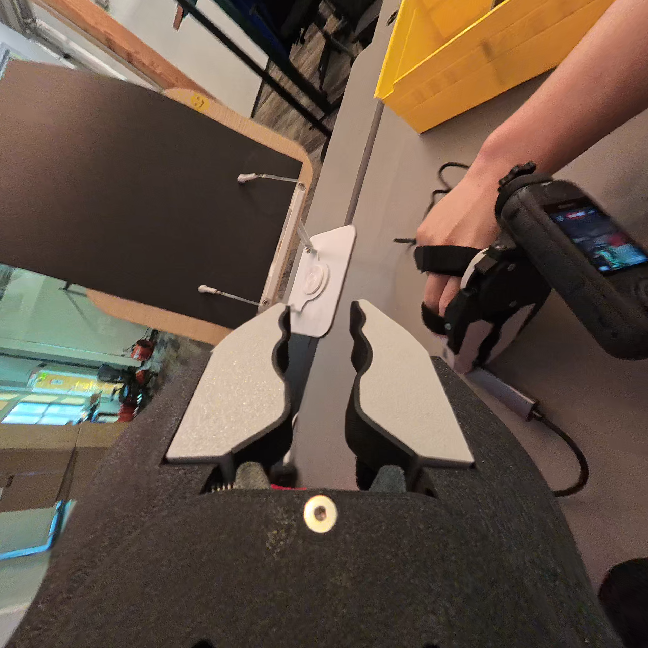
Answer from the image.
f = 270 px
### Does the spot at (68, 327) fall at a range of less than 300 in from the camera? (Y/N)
Y.

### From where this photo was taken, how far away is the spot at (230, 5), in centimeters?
Around 182.7 cm.

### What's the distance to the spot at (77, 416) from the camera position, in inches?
Around 184.5 in.

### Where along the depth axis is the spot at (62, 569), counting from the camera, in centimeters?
Around 4.5 cm.

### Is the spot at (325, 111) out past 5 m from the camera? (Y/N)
N.

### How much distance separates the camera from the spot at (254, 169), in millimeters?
Around 409 mm.

